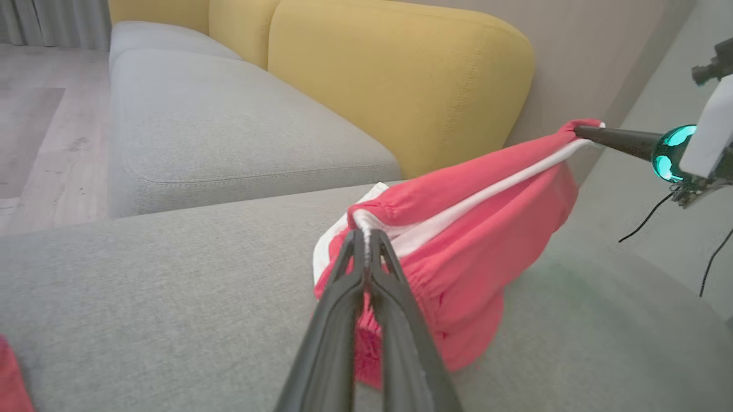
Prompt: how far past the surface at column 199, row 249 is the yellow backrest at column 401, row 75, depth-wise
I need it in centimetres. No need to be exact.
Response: 46

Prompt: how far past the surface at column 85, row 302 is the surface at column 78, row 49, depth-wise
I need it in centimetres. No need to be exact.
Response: 200

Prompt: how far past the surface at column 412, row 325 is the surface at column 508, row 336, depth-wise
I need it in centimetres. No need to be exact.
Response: 16

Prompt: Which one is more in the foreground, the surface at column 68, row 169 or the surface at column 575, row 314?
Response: surface at column 575, row 314

